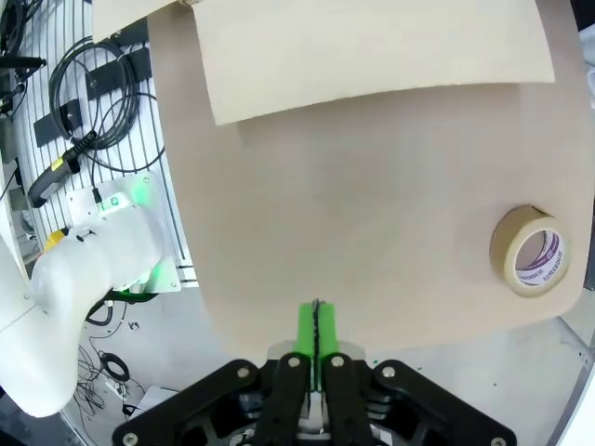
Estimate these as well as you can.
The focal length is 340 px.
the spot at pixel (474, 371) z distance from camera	127.7 centimeters
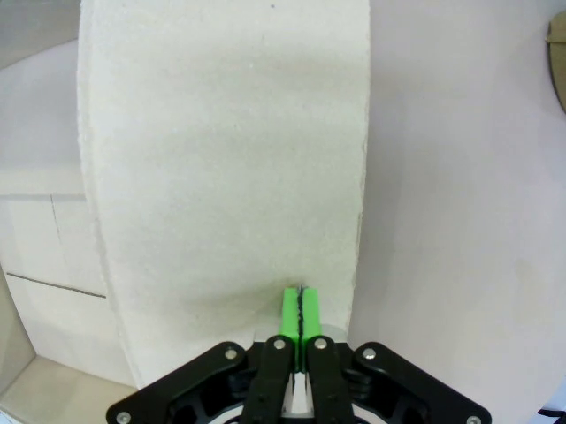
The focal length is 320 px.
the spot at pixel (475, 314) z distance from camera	21.1 centimeters
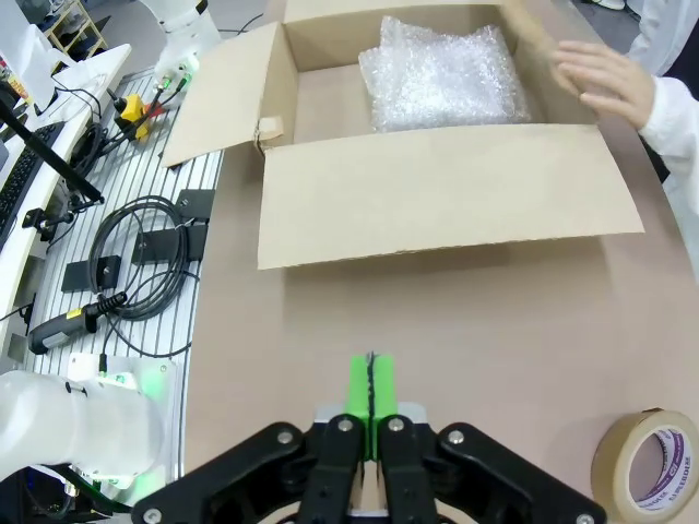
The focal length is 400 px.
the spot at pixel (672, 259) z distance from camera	31.3 centimeters
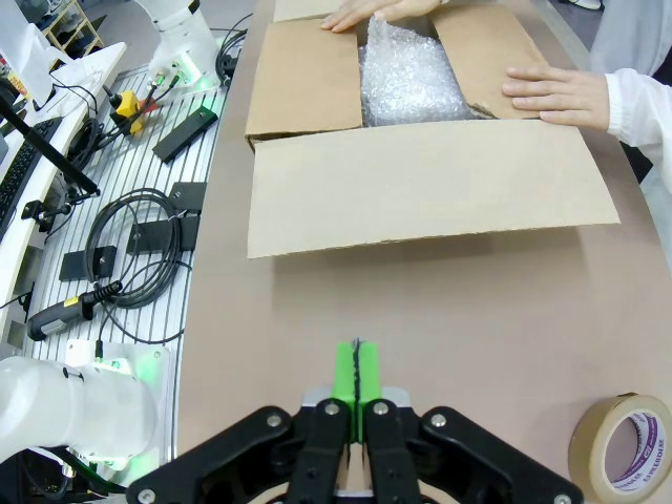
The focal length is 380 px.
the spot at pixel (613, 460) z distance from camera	24.7 centimeters
